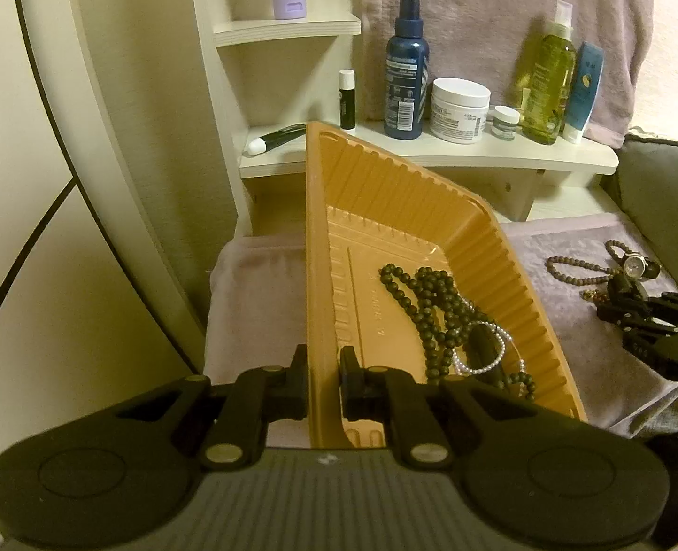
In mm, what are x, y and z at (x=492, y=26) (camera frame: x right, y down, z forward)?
(175, -280, 291)

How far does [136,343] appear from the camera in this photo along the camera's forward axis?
1.565 feet

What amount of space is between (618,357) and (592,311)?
0.062 metres

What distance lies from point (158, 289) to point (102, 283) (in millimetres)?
122

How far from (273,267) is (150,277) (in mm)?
263

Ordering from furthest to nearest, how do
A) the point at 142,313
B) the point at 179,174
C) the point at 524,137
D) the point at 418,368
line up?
the point at 142,313 > the point at 179,174 > the point at 524,137 > the point at 418,368

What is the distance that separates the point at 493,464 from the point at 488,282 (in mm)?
288

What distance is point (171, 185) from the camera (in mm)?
434

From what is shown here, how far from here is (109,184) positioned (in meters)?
0.362

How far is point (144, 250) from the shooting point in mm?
452

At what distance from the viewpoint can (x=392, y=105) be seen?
327 millimetres

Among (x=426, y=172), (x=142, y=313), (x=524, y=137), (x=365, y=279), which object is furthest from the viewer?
(x=142, y=313)

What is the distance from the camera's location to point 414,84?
0.993 feet

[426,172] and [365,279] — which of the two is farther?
[426,172]

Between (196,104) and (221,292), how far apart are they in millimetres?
227

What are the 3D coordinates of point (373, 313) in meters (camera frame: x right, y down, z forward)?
(0.026, 0.029, 0.262)

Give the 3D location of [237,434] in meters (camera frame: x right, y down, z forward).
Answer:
(-0.021, 0.033, 0.064)

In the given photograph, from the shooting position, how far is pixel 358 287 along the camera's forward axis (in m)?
0.272

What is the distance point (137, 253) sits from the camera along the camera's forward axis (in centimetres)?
45.3

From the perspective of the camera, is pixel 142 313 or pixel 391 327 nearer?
pixel 391 327

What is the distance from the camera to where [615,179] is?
1.469 ft

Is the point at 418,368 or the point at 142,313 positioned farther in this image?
the point at 142,313

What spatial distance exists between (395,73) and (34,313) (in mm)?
444
